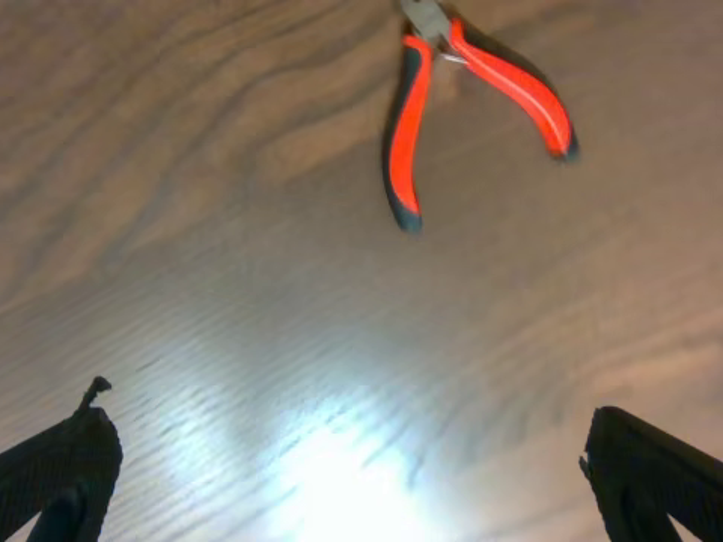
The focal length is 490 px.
Prompt: Is the gripper lined up with the pliers at [440, 35] to within 0.042 m?
Response: No.

Prompt: What is the remaining forward travel for the fingers to reach the pliers at [440, 35]? (Unit: m) Reply in plain English.
Response: 0.155 m ahead.

